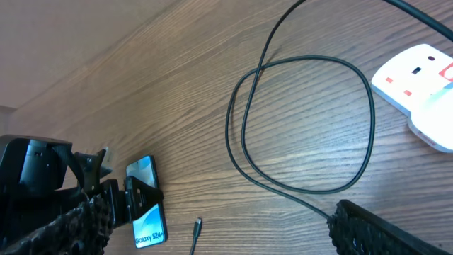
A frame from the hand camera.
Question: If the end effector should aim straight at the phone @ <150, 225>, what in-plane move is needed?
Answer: 131 mm to the left, 253 mm down

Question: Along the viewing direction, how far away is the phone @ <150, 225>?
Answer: 400 mm

